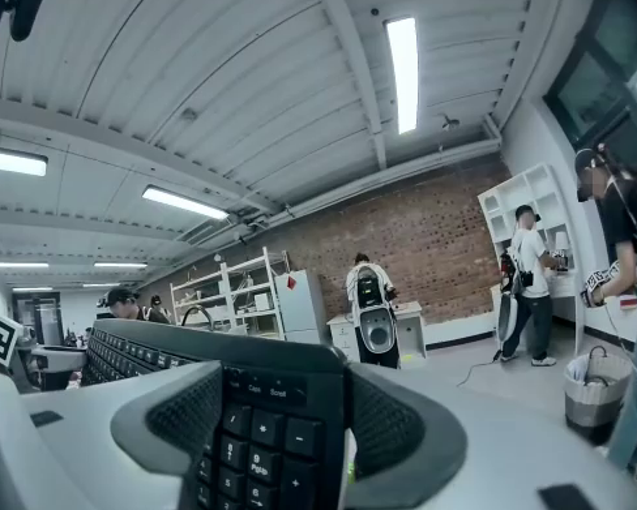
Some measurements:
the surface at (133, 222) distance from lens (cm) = 246.1
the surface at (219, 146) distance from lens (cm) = 184.2
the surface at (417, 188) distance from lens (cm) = 289.3
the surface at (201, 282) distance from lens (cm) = 378.3
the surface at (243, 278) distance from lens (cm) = 376.2
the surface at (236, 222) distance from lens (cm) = 329.5
